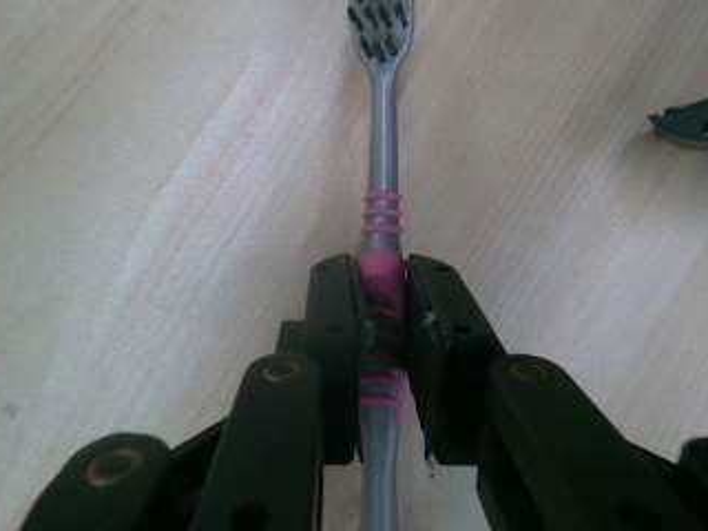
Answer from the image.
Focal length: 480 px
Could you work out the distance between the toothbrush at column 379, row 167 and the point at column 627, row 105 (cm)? 7.2 cm
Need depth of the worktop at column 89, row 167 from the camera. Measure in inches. 4.3 in
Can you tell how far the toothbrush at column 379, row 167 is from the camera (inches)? 4.2 in
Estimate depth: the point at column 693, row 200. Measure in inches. 5.2 in
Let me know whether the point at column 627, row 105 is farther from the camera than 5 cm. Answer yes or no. yes
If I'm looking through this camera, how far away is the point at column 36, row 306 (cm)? 10.9 cm
